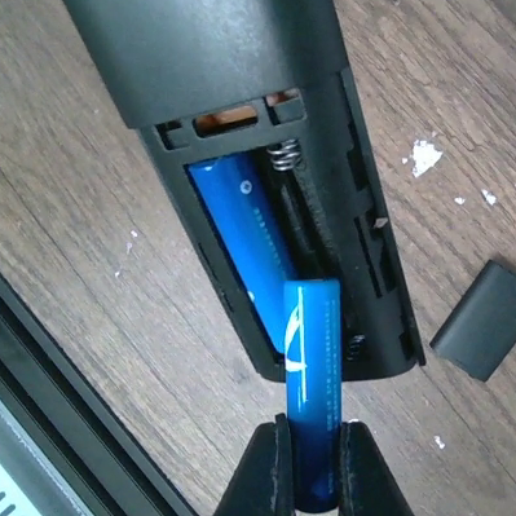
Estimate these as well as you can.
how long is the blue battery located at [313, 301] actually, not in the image It comes to about 0.042 meters.
